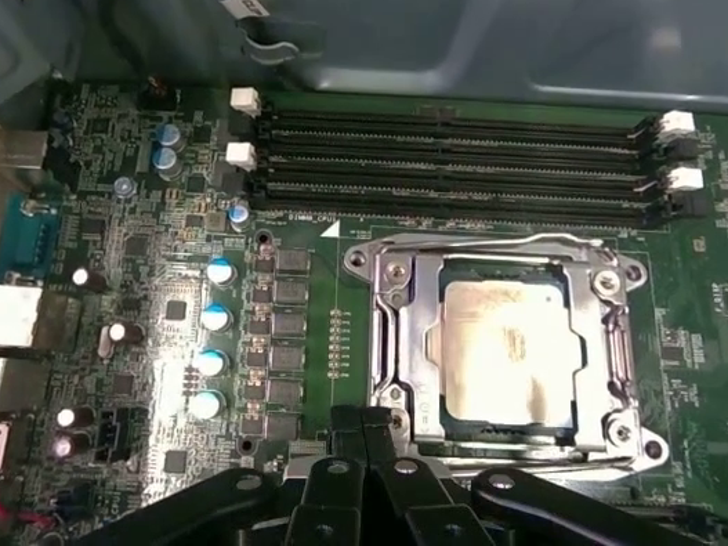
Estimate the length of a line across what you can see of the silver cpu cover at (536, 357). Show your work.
Physical size ≈ 8.2 cm
Opposite edges: (372, 357), (630, 357)
Apparent size = 630 - 372 = 258 px
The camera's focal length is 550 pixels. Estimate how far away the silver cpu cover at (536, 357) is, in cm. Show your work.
Depth = focal length * physical size / apparent size = 550 * 8.2 / 258 = 17.5 cm
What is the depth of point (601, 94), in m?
0.198
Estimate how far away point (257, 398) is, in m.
0.171
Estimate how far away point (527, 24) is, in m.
0.164
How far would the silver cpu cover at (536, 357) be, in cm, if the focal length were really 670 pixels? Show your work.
Depth = focal length * physical size / apparent size = 670 * 8.2 / 258 = 21.3 cm
